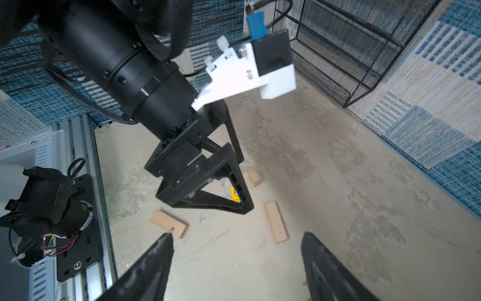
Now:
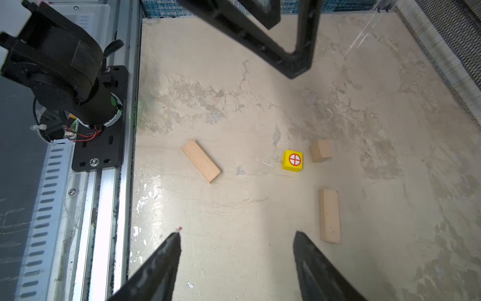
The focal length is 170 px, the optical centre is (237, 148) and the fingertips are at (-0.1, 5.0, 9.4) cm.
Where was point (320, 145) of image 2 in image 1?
[251, 173]
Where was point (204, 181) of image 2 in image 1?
[176, 239]
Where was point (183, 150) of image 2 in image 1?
[153, 222]
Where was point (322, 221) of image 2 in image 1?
[271, 228]
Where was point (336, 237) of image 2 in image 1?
[283, 236]
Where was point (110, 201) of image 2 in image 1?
[99, 293]
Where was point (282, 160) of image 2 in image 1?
[231, 195]
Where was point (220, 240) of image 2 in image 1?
[200, 281]
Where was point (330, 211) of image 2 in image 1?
[274, 218]
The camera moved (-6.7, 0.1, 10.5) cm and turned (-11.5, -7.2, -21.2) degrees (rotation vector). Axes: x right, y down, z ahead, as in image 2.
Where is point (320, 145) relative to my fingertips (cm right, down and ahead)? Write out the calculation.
Match in image 1: (251, 173)
Lens distortion: small
Corrected for the turn = (251, 173) rotated by (11.5, 7.2, 21.2) degrees = (268, 147)
Parallax in x = 268 − 320 = -52 px
Pixels from centre = 268 − 237 = 31 px
Depth = (focal length × move right − pixels from centre × move ahead) / parallax = (170 × (-6.7) − 31 × 10.5) / (-52) = (-1139 − 325.5) / (-52) = -1464.5 / (-52) = 28.2 cm
Right of the camera = (x − centre x) × depth / focal length = (320 − 237) × 28.2 / 170 = 13.8 cm
Down from the camera = (y − centre y) × depth / focal length = (145 − 148) × 28.2 / 170 = -0.5 cm
From the fingertips = (right, down, depth) − fingertips = (13.8, -0.5, 28.2) − (-0.1, 5.0, 9.4) = (13.9, -5.5, 18.8) cm
Between the fingers? no
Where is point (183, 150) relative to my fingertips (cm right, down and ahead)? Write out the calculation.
Match in image 1: (153, 222)
Lens distortion: small, but non-square pixels can throw off triangulation
Estimated depth ≈ 28.6 cm
Right of the camera = (x − centre x) × depth / focal length = (183 − 237) × 28.6 / 170 = -9.1 cm
Down from the camera = (y − centre y) × depth / focal length = (150 − 148) × 28.6 / 170 = 0.3 cm
From the fingertips = (right, down, depth) − fingertips = (-9.1, 0.3, 28.6) − (-0.1, 5.0, 9.4) = (-9.0, -4.7, 19.2) cm
Between the fingers? no
